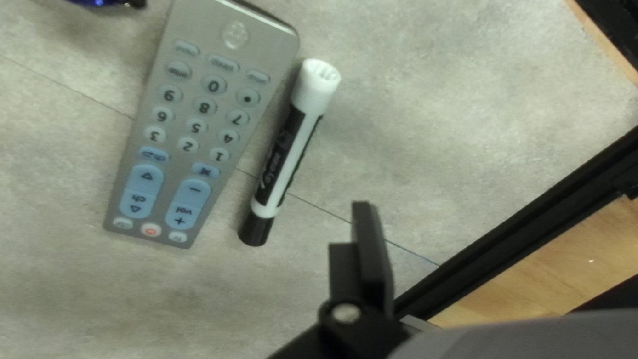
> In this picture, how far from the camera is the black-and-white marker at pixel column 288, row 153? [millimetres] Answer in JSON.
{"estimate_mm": 243}
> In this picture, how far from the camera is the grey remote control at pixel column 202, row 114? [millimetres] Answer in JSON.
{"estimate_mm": 213}
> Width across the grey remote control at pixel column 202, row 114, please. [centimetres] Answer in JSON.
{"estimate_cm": 4.8}
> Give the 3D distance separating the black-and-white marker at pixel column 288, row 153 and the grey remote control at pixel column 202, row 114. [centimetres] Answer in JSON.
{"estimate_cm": 4.8}
